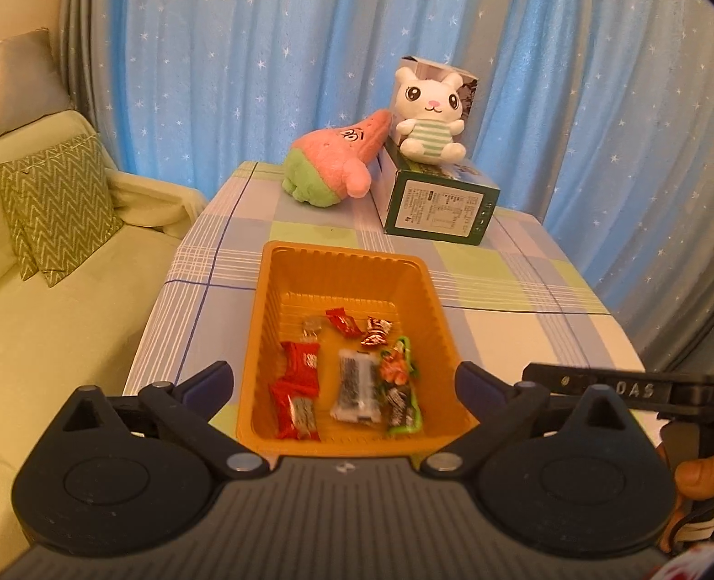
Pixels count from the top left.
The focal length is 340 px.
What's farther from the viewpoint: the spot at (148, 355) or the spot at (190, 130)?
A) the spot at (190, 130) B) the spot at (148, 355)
A) the spot at (190, 130)
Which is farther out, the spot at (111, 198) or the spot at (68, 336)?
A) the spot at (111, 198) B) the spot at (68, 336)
A) the spot at (111, 198)
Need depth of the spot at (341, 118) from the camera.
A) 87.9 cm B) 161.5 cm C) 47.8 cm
A) 87.9 cm
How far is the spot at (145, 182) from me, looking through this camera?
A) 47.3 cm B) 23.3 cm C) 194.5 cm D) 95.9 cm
D) 95.9 cm
